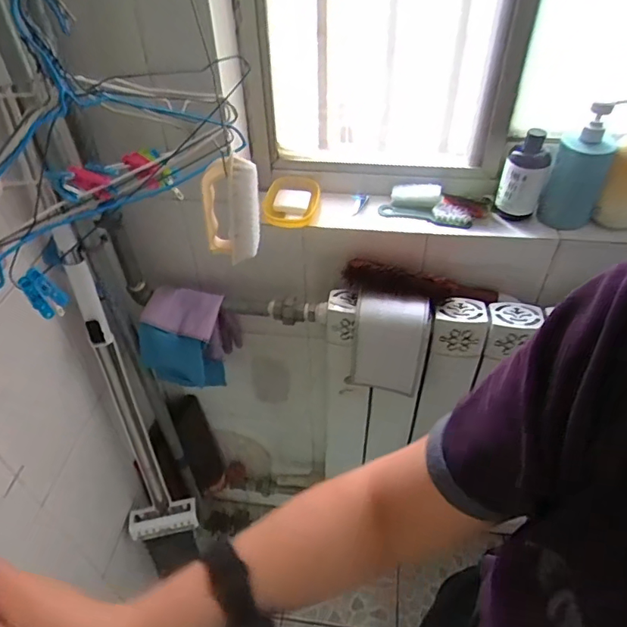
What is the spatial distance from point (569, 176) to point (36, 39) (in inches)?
27.84

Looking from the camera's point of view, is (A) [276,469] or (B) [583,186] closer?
(B) [583,186]

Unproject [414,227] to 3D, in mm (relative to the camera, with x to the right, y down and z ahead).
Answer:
(165, -140, 821)

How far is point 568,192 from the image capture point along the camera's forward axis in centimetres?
78.0

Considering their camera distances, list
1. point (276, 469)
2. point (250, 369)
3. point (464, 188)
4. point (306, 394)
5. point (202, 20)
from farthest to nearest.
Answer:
point (276, 469)
point (306, 394)
point (250, 369)
point (464, 188)
point (202, 20)

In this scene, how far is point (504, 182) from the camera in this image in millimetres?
796

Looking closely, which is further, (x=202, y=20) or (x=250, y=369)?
(x=250, y=369)

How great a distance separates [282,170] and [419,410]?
0.47 m

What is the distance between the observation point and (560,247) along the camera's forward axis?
0.80 metres

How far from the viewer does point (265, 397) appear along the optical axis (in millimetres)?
1184

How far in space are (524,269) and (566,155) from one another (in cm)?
18.4

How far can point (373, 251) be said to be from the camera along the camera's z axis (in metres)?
0.85

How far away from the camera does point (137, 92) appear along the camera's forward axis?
591 millimetres

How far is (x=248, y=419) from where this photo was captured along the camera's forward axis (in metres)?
1.23

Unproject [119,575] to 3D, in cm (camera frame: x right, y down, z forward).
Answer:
(-38.6, 52.0, 100.1)

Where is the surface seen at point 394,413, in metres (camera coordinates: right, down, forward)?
(0.139, 0.171, 0.866)

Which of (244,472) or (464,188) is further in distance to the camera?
(244,472)

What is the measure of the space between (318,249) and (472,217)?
0.26 metres

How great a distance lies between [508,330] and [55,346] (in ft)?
2.28

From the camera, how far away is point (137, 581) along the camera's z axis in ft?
3.36

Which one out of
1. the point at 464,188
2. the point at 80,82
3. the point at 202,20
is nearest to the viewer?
the point at 80,82

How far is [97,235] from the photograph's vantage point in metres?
0.72

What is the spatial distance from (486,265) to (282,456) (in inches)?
31.24
